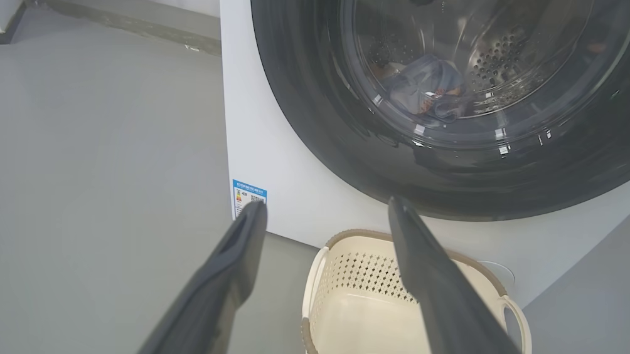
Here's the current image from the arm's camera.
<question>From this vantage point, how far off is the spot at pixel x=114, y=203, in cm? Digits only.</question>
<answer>63.5</answer>
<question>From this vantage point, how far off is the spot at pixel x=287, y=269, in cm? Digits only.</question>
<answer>57.7</answer>
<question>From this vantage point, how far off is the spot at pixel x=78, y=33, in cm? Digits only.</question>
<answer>110.4</answer>
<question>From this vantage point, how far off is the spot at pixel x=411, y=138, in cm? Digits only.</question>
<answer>38.0</answer>
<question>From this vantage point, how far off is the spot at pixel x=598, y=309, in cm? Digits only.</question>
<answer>56.5</answer>
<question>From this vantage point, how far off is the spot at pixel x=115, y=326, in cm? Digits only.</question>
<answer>47.4</answer>
